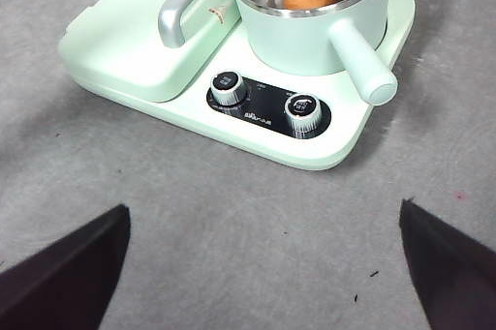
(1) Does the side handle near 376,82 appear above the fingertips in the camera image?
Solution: yes
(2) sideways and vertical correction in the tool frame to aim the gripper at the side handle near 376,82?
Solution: right by 8.8cm; down by 3.0cm
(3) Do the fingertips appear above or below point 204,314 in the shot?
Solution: above
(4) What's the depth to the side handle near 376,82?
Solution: 34.5cm
